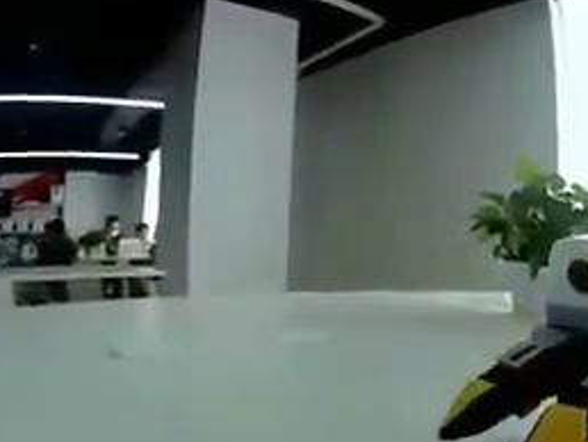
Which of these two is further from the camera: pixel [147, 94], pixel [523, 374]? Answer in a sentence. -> Of pixel [147, 94] and pixel [523, 374], the one farther from the camera is pixel [147, 94].
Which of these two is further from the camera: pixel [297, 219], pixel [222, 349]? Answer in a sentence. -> Of pixel [297, 219] and pixel [222, 349], the one farther from the camera is pixel [297, 219].
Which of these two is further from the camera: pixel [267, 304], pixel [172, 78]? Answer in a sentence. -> Of pixel [267, 304] and pixel [172, 78], the one farther from the camera is pixel [172, 78].
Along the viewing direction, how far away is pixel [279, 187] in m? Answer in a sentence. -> From the lens, pixel [279, 187] is about 3.95 meters away.
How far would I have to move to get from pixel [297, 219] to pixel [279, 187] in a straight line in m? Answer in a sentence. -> Pixel [297, 219] and pixel [279, 187] sit about 0.68 meters from each other.
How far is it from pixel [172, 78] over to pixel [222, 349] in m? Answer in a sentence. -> The vector from pixel [172, 78] to pixel [222, 349] has a length of 3.80 meters.
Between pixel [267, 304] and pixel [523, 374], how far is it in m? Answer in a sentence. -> Measured point to point, pixel [523, 374] and pixel [267, 304] are 0.78 meters apart.
